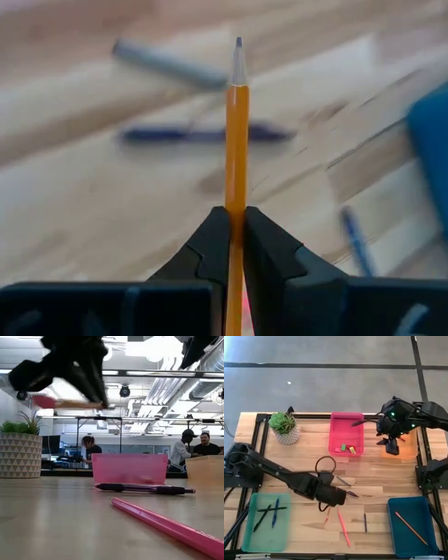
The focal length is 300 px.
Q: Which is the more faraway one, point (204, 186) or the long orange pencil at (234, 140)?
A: Farther: point (204, 186)
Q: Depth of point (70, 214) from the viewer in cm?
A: The camera is 19 cm from point (70, 214).
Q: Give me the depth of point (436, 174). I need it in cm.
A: Close to 32 cm.
